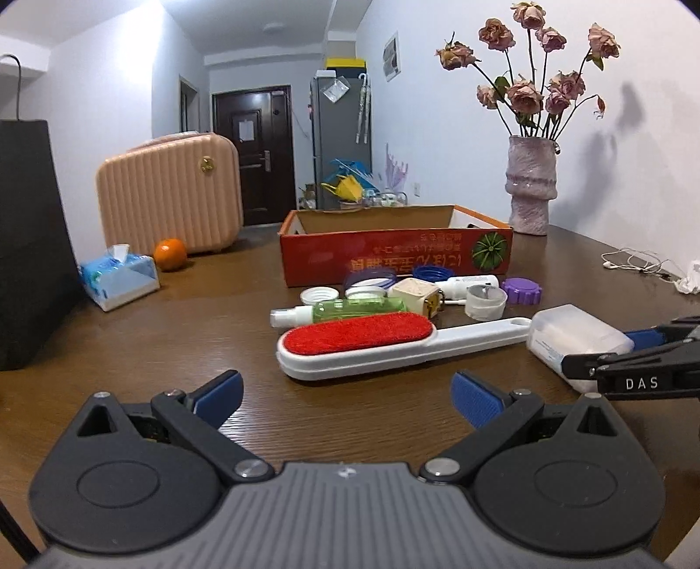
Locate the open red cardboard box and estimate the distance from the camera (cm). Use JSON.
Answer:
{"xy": [393, 258], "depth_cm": 42.0}

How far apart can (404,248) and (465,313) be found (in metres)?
0.124

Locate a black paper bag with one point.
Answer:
(31, 244)

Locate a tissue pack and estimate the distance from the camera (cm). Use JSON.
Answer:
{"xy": [120, 280], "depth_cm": 38.1}

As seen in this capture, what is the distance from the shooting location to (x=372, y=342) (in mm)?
243

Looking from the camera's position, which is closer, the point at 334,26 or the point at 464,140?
the point at 464,140

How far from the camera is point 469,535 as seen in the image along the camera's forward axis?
3.9 centimetres

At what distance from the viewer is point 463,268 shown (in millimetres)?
436

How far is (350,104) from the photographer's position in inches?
109.11

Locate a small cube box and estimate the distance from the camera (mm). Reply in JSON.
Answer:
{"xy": [416, 295], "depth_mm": 312}

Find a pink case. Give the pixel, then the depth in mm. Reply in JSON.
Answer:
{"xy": [171, 197], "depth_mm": 537}

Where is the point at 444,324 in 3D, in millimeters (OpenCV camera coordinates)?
(96, 32, 320)

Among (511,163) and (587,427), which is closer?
(587,427)

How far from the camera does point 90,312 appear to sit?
0.370 meters

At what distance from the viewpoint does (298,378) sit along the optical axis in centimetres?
23.7

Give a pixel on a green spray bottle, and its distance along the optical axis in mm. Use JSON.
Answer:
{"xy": [345, 308], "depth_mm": 300}

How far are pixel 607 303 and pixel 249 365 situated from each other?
0.444 meters

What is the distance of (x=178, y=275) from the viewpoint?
0.498 m

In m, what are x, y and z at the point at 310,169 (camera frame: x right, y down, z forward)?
(-0.564, -1.815, 4.554)

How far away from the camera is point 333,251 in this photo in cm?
40.9

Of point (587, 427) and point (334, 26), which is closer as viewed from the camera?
point (587, 427)

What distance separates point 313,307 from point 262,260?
277 millimetres

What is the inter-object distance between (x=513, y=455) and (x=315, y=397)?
7.27 inches
